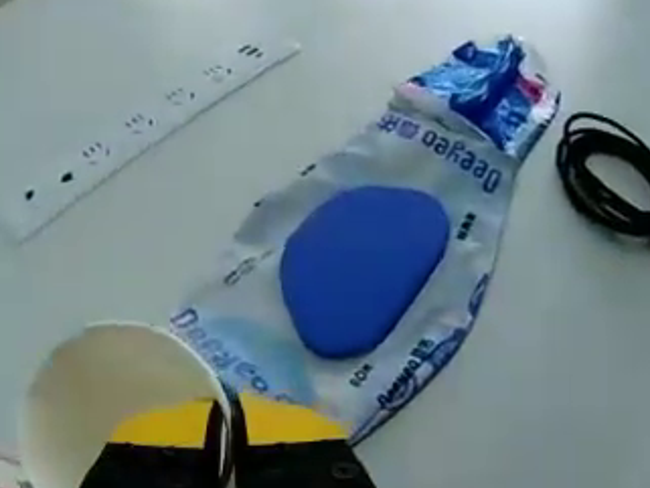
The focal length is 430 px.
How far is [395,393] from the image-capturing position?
0.188 meters

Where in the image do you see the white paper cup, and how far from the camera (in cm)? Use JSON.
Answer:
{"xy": [112, 408], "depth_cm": 11.8}

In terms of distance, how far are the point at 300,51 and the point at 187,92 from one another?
0.362 ft

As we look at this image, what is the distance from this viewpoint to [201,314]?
19.7 centimetres

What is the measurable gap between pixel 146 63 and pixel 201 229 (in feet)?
0.703

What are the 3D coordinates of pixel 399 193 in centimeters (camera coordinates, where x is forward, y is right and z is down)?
(24.6, 4.4, -2.9)

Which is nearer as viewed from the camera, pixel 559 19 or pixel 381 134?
pixel 381 134

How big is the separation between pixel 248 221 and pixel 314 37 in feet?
0.755

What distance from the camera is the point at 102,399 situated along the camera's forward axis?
0.117 metres

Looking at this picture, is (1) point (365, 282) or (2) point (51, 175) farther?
(2) point (51, 175)

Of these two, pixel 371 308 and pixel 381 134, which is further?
pixel 381 134

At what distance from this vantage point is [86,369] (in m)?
0.115

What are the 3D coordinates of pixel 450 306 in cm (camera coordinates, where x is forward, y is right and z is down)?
(21.6, 6.6, 3.3)

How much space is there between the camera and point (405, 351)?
202 millimetres

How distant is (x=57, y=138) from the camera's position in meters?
0.296

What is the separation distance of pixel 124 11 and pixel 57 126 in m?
0.228

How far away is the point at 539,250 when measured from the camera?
0.243 metres

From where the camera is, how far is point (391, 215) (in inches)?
9.37
